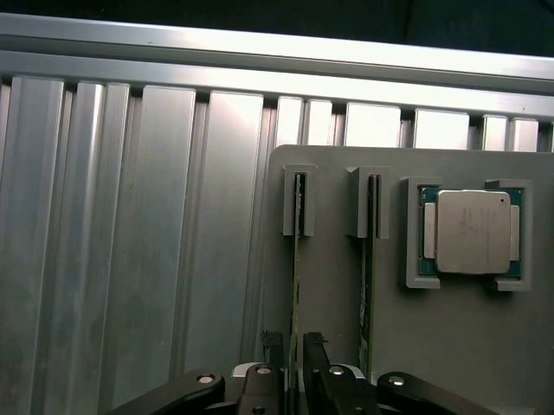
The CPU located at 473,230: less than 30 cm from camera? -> Yes
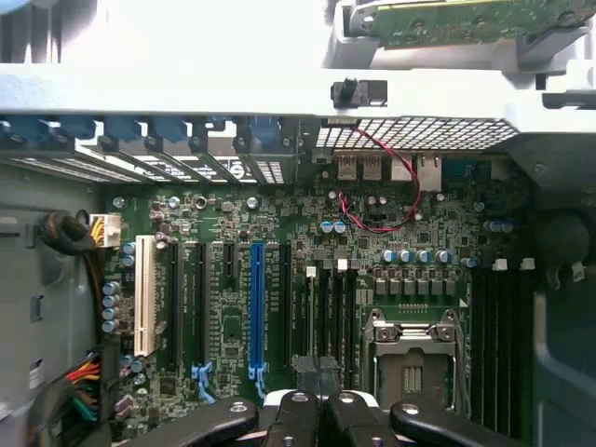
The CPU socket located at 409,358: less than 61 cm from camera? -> Yes
